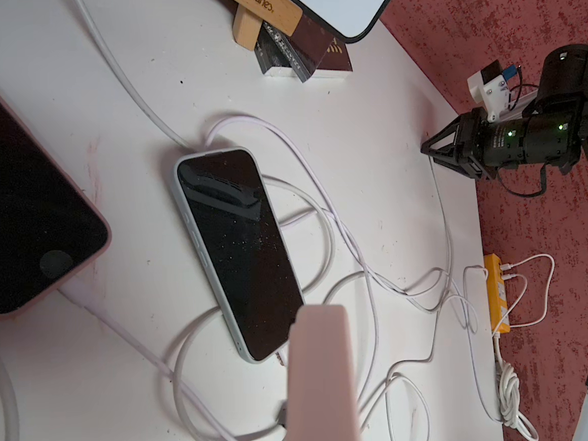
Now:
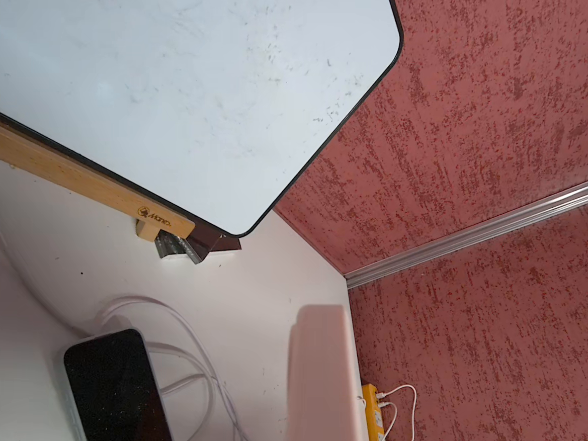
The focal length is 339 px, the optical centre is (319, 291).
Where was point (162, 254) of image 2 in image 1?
[264, 67]
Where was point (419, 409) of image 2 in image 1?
[557, 281]
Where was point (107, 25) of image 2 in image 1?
out of view
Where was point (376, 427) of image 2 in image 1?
[499, 300]
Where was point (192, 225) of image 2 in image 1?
[298, 12]
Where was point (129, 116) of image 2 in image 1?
out of view
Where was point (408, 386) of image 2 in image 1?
[544, 256]
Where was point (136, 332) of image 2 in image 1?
[246, 153]
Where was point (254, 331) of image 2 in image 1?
[370, 177]
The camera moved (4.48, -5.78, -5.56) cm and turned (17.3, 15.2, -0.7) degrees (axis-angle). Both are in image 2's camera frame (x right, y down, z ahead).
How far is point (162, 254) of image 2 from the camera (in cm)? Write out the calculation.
Match in image 1: (264, 67)
Lens distortion: small, but non-square pixels can throw off triangulation
Estimated depth ≈ 39.2 cm
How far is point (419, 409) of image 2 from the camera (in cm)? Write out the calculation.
Match in image 1: (557, 281)
Lens distortion: small, but non-square pixels can throw off triangulation
Estimated depth ≈ 81.6 cm
